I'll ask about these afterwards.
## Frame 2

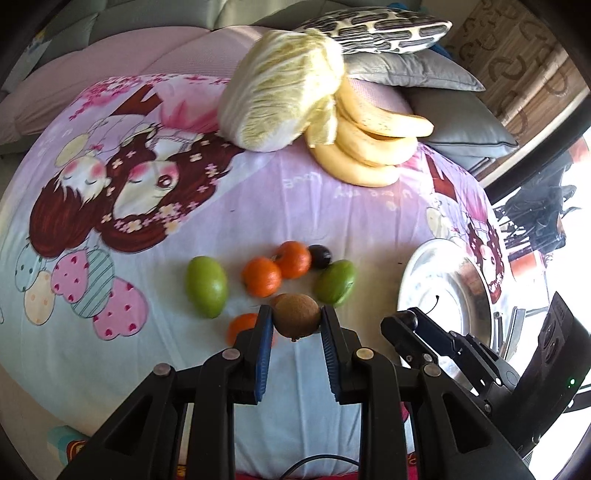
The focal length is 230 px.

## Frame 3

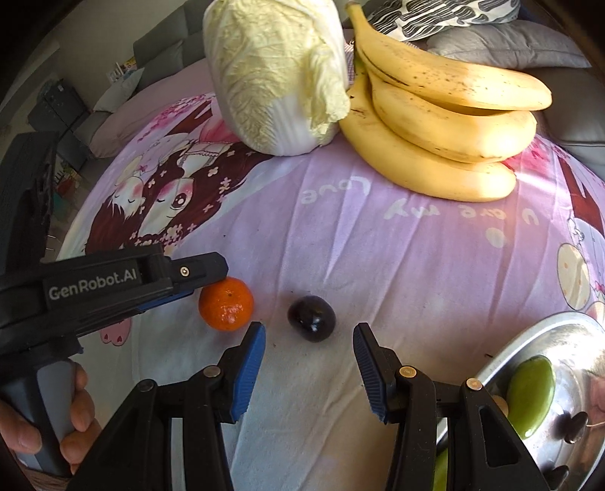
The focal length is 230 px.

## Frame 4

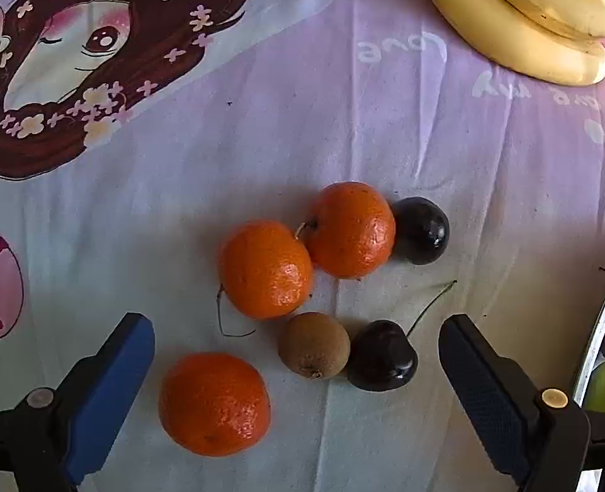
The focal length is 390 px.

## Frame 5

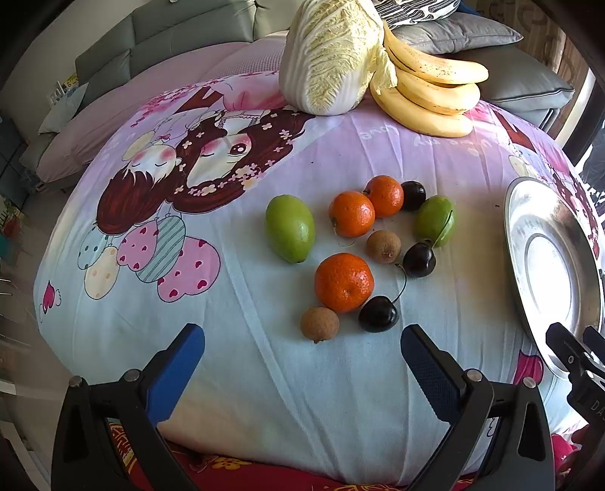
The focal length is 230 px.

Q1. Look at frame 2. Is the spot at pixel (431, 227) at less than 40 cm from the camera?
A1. yes

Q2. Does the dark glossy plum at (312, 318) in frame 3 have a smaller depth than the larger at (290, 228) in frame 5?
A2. yes

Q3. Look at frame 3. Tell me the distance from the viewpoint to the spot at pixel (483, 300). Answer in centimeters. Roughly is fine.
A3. 12 cm

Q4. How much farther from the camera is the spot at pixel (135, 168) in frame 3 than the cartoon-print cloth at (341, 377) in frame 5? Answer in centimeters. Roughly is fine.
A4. 13 cm

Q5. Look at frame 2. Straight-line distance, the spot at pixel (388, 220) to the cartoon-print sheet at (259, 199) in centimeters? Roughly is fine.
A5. 18 cm

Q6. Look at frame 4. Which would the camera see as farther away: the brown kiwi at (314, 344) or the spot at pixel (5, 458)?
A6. the brown kiwi at (314, 344)

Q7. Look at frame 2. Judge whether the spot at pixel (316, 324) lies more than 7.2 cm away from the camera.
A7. yes

